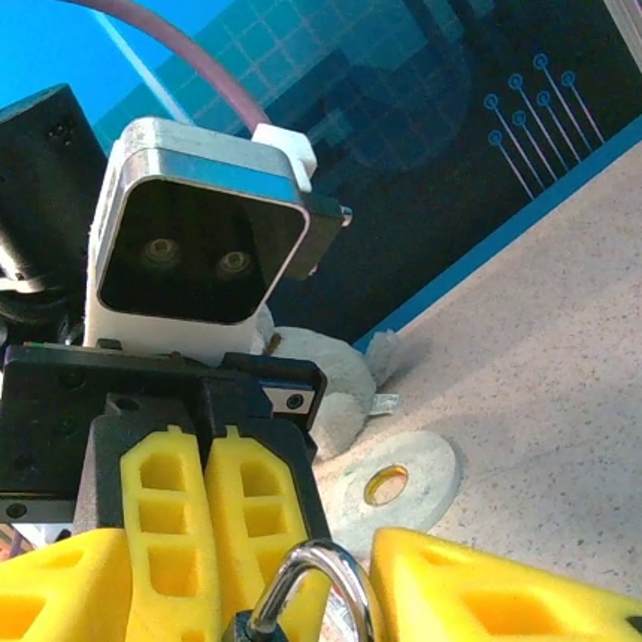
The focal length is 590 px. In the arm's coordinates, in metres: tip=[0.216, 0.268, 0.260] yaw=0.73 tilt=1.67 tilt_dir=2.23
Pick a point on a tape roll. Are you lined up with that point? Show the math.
Tape roll: pixel (423, 454)
Where the gripper would land if lowered vertically: (279, 589)
Offset right in the image ≈ 0.004 m
Offset up in the image ≈ 0.342 m
Image right, in the arm's axes = (cos(yaw), sin(yaw)) = (cos(0.73), sin(0.73)) = (0.745, 0.667)
Image up, in the arm's axes = (-sin(yaw), cos(yaw)) = (-0.667, 0.745)
Move = offset right * image right + offset up * image up = 0.004 * (0.745, 0.667) + 0.342 * (-0.667, 0.745) = (-0.225, 0.257) m
Goal = tip + move = (0.216, 0.268) + (-0.225, 0.257) = (-0.009, 0.525) m
Length of the move = sqrt((-0.225)^2 + 0.257^2) = 0.342 m
Lined up (within 0.02 m)? 0.342 >= 0.02, so no
